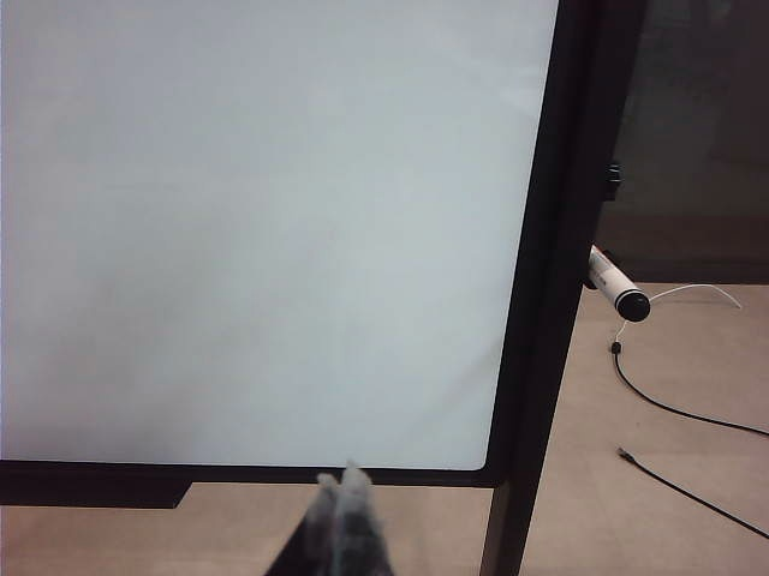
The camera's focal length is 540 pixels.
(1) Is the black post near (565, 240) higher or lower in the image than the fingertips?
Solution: The black post near (565, 240) is higher in the image.
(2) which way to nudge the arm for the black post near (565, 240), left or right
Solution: The black post near (565, 240) lies to the gripper's right.
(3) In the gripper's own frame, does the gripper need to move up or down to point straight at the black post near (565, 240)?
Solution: To aim directly at the black post near (565, 240), the end effector must shift, in its own frame, down.
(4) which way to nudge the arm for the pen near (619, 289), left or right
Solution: The pen near (619, 289) lies to the gripper's right.
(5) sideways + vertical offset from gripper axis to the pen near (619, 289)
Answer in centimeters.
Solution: Aligning the claw with the pen near (619, 289) in the gripper's frame takes 12.0 centimeters right and 6.4 centimeters down.
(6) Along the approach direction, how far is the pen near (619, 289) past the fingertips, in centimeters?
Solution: Measured along the approach axis, the fingertips are short of the pen near (619, 289) by 17.5 centimeters.
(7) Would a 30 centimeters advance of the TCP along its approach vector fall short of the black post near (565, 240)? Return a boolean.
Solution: false
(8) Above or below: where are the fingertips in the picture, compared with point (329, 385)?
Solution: The fingertips appear below point (329, 385) in the picture.
